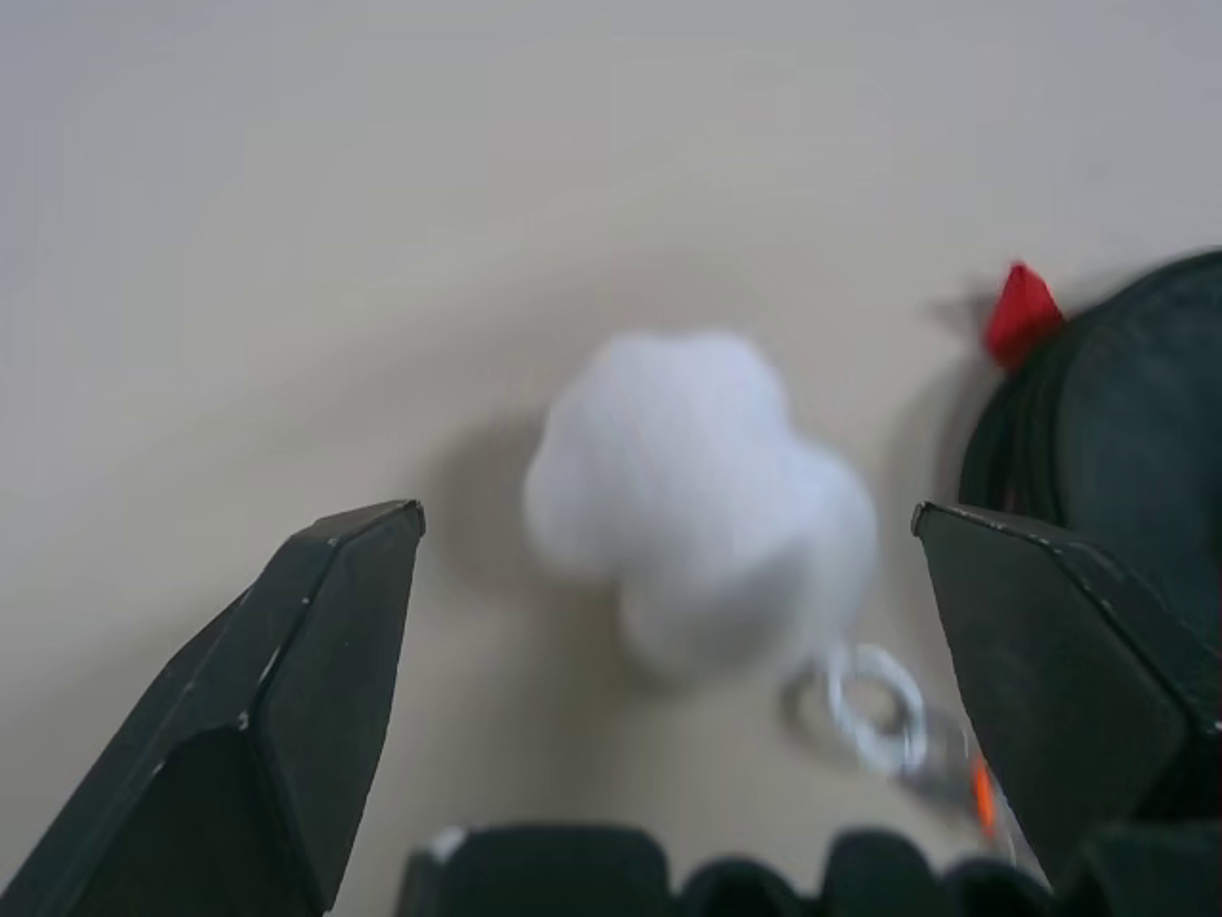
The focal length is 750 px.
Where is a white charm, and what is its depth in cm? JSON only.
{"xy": [699, 497], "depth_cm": 11.6}
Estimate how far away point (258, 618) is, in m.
0.066
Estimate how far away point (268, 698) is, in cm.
6.0
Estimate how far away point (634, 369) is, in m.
0.121
